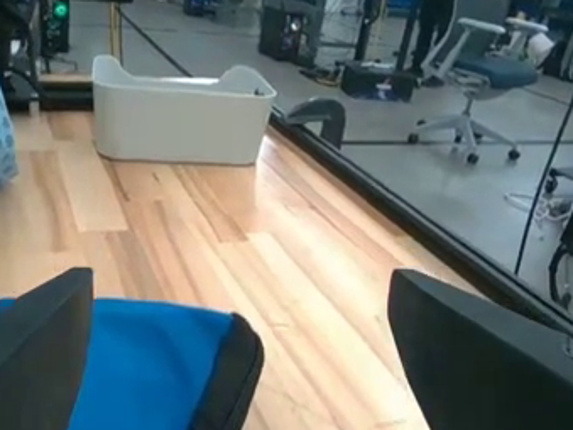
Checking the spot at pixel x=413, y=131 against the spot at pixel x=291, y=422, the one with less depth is the spot at pixel x=291, y=422.
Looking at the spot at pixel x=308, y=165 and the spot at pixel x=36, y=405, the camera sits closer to the spot at pixel x=36, y=405.
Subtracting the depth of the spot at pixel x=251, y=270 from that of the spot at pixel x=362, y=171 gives 19 cm.
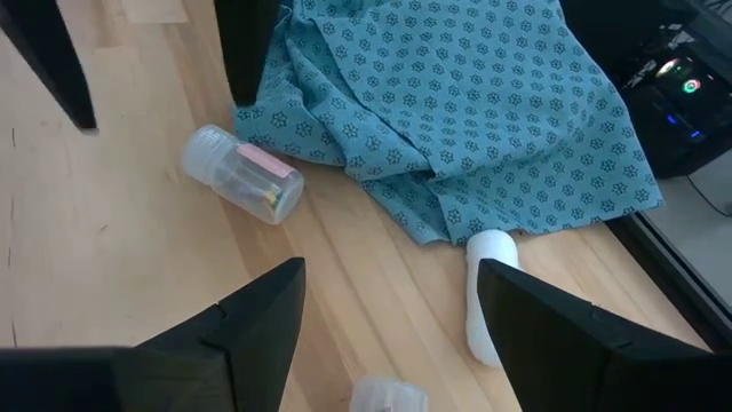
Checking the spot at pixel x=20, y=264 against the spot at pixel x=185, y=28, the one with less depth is the spot at pixel x=20, y=264.
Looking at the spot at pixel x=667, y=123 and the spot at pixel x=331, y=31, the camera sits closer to the spot at pixel x=331, y=31.
